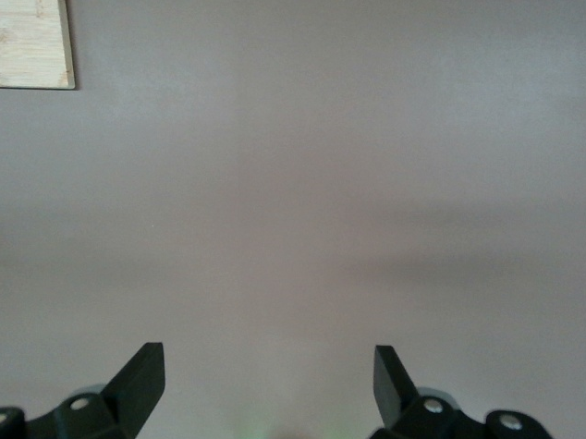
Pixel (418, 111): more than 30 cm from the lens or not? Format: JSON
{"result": true}
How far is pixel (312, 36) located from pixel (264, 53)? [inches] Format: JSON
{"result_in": 2.8}
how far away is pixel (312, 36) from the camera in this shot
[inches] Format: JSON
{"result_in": 19.6}
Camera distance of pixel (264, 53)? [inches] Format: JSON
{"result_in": 19.8}
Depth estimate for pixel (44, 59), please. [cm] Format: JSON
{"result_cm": 50.4}
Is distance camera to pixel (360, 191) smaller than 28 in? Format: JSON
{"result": true}
